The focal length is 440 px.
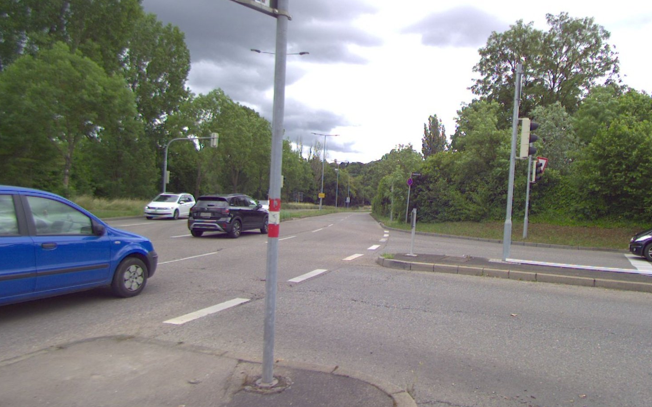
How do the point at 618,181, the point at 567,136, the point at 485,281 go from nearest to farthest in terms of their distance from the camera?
1. the point at 485,281
2. the point at 618,181
3. the point at 567,136

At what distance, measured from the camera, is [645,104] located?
709 inches

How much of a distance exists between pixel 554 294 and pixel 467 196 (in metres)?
15.9

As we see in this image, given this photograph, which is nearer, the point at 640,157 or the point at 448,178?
the point at 640,157

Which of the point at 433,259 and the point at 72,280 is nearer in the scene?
the point at 72,280

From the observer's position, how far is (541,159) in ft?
60.0

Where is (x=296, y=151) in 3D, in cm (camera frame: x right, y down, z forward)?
(-515, -910, 8082)

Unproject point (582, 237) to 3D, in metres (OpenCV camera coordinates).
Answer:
(10.40, 1.32, 16.97)

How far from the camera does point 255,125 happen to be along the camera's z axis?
5490cm

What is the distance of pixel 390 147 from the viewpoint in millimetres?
59771

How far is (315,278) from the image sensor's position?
7.96m

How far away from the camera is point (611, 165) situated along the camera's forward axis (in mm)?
16882

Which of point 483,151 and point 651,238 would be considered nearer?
point 651,238

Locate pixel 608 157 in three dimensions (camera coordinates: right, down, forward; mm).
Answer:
(11469, -1795, 16918)

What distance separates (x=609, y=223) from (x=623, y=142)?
333cm

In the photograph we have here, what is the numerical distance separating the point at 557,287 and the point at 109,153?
56112 mm

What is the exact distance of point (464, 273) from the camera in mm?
8534

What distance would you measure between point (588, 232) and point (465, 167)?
7.39 metres

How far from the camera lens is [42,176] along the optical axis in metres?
40.6

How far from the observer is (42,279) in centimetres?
554

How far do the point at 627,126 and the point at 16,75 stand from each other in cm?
3055

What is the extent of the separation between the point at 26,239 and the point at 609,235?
60.8 ft

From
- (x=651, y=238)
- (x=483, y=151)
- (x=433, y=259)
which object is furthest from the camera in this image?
(x=483, y=151)
